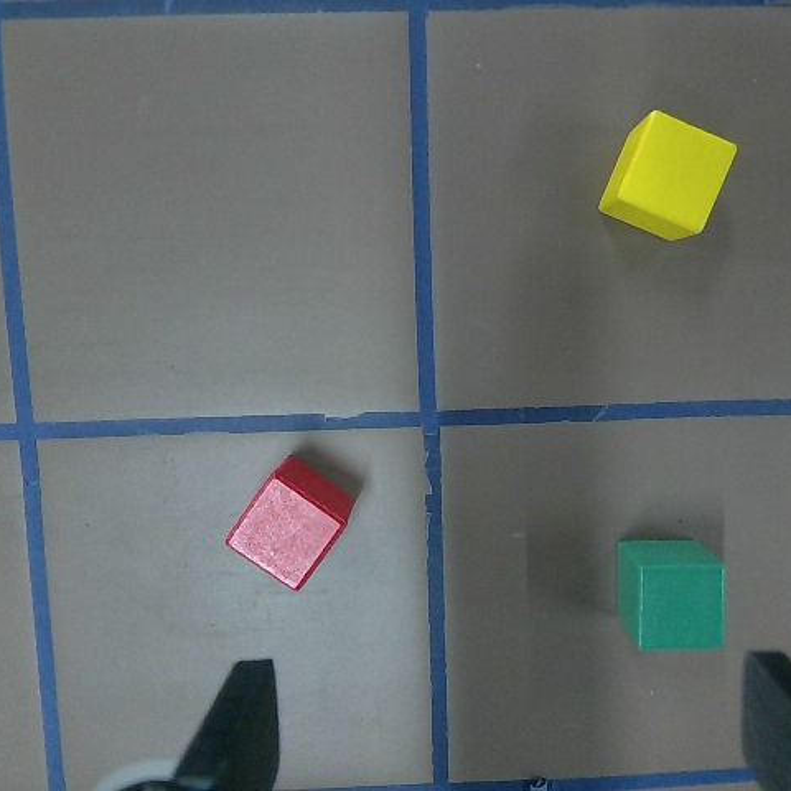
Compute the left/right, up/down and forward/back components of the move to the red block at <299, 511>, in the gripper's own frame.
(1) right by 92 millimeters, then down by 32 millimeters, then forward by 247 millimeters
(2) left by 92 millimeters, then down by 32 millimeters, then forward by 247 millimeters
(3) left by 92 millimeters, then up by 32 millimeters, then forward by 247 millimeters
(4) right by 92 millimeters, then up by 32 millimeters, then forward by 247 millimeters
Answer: 2
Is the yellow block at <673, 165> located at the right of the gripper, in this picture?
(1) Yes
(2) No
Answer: 1
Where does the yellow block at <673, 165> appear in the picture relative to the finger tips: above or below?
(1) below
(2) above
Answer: 2
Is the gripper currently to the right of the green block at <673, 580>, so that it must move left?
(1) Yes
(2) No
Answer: 2
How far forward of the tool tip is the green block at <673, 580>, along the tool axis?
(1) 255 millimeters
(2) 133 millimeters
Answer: 1
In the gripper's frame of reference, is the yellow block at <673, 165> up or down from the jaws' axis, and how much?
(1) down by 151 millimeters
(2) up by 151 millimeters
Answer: 2
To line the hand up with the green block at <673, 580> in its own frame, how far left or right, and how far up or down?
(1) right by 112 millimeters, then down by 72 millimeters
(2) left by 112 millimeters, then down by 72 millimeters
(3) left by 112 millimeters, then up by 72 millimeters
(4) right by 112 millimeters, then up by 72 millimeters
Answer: 1
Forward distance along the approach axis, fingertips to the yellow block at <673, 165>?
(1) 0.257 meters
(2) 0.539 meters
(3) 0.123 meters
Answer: 1
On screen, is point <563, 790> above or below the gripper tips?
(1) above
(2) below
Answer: 2
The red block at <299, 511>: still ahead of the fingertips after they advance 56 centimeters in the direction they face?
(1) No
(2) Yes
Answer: 1
